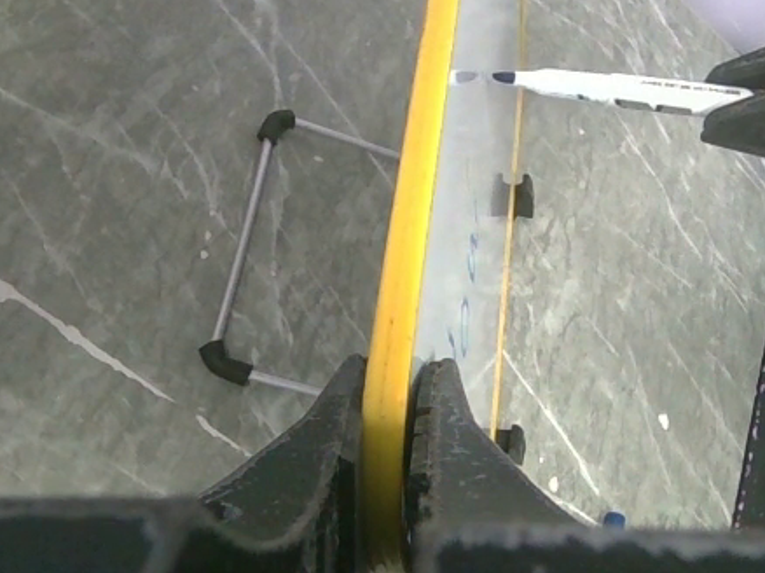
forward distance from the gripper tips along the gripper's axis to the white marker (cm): 10.5
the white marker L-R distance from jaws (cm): 6.5 right
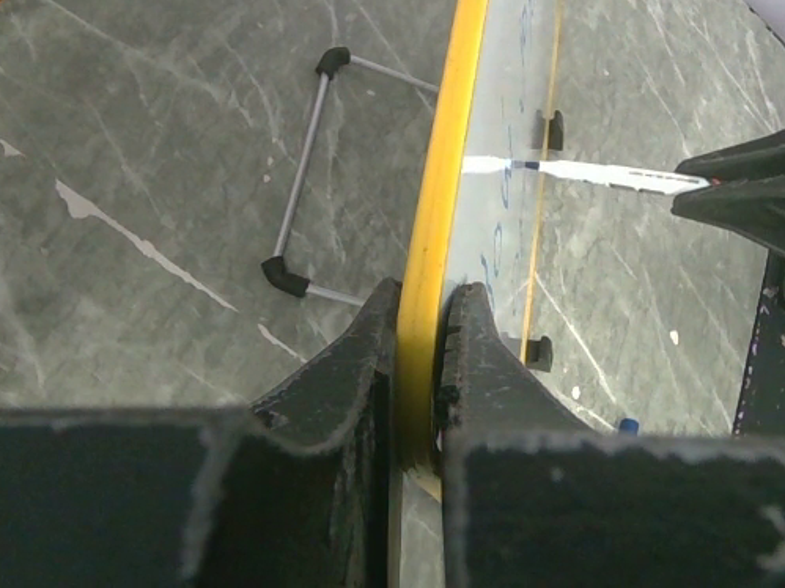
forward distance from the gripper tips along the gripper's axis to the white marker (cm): 11.2
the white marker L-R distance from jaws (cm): 8.3 right
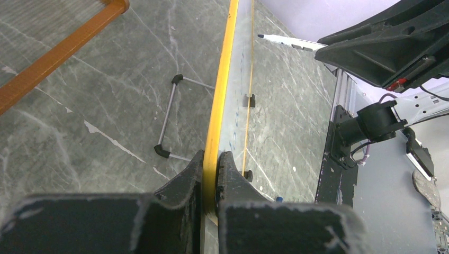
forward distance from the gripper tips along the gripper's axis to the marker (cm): 14.3
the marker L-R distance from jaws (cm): 8.8 right
